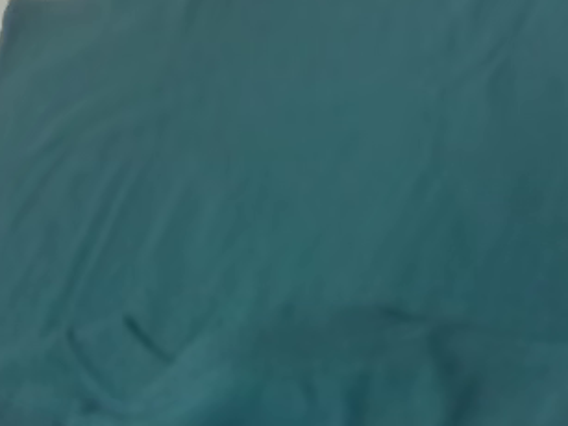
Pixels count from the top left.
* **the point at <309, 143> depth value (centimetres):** 47.6
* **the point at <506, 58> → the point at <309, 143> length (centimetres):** 8.9
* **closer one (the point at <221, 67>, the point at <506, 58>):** point at <506, 58>
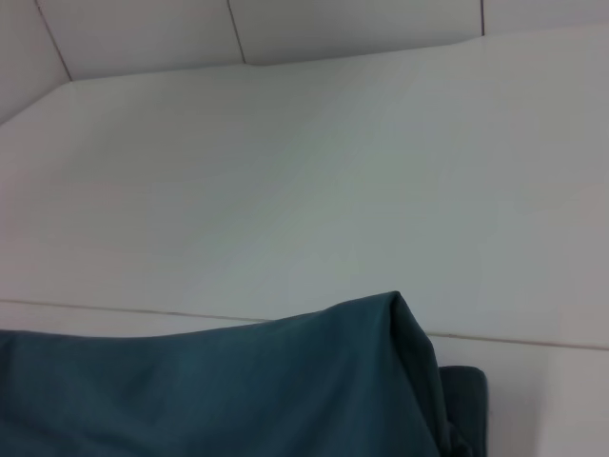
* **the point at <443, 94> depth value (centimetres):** 71.9
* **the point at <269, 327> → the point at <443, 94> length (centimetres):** 42.5
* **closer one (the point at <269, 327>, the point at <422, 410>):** point at <422, 410>
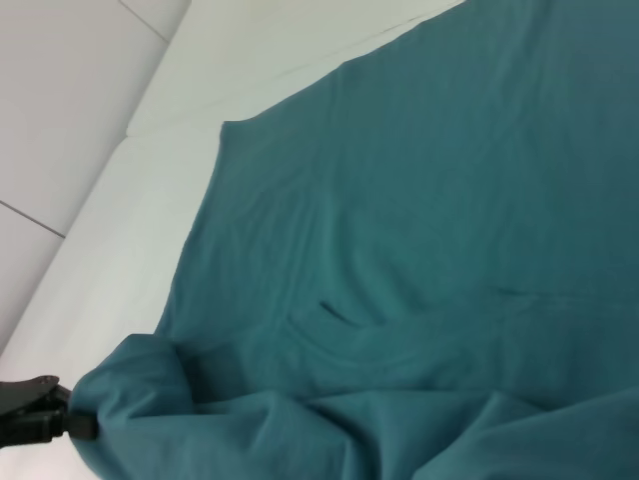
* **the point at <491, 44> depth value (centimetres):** 44.5
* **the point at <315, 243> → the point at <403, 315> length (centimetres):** 12.6
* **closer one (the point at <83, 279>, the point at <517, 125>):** point at <517, 125>
